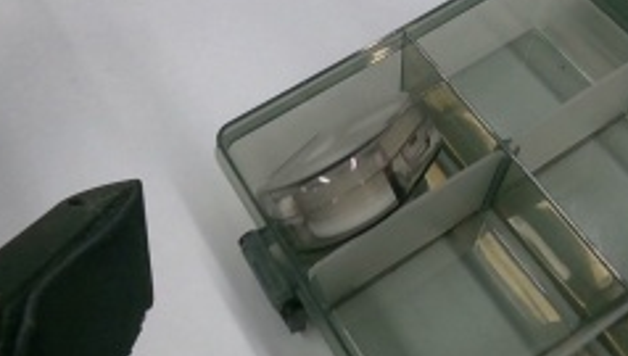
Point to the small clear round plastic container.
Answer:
(352, 172)

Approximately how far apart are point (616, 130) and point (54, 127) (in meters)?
0.203

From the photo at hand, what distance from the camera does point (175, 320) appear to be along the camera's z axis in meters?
0.183

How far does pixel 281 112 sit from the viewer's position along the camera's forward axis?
0.542 feet

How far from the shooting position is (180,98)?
22.0 cm

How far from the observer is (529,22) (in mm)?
206

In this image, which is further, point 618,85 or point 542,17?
point 542,17

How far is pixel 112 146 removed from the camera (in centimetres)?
21.4

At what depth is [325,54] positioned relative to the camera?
22.1 centimetres

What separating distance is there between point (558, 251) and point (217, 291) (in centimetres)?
10.4

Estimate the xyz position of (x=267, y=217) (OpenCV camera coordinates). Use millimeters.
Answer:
(-12, 10, 149)

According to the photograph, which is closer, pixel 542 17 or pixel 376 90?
pixel 376 90

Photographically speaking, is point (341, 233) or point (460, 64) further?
point (460, 64)

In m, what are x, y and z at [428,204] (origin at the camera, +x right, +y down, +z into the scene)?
(0.031, 0.007, 0.151)

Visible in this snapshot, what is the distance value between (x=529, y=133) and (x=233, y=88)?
0.371ft

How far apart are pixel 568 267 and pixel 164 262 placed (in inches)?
4.94

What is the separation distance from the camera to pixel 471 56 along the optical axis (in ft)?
0.670

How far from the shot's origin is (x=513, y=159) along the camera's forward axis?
0.149 metres
